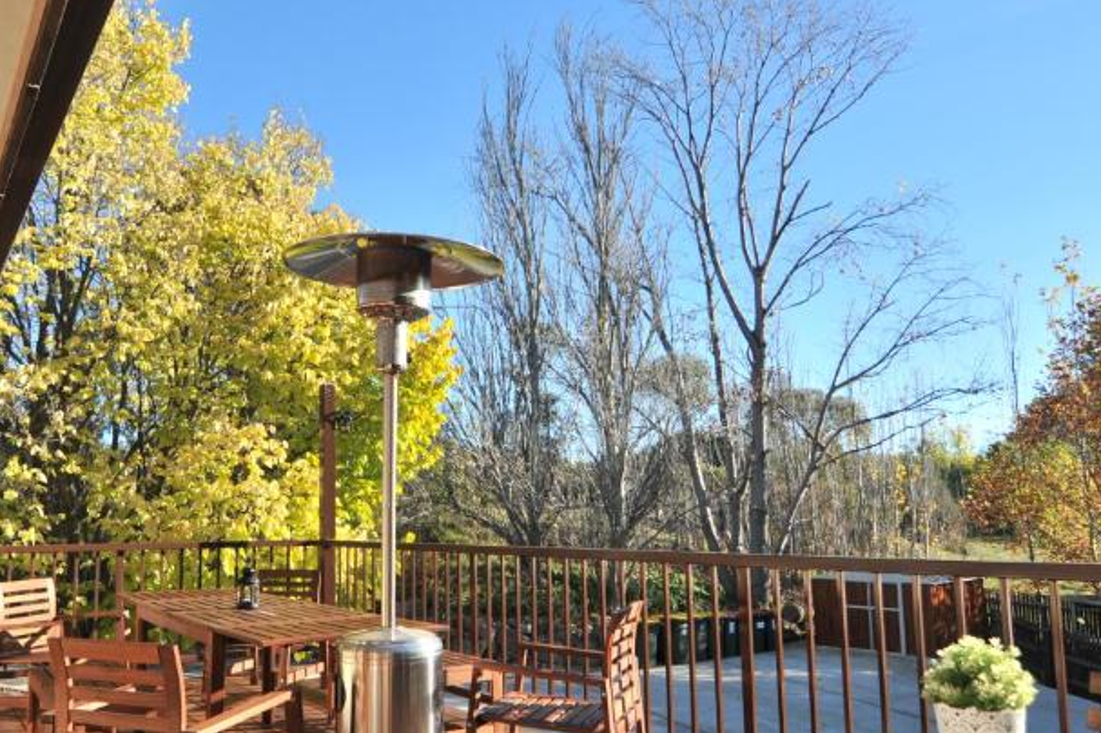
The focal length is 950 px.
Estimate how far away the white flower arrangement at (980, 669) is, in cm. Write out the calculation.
Edges: (924, 671), (1036, 684)
True size: about 23.0 cm
Apparent size = sqrt((1036 - 924)^2 + (684 - 671)^2) = 113 px
Distance from the camera = focal length * true size / apparent size = 950 * 23.0 / 113 = 193.4 cm
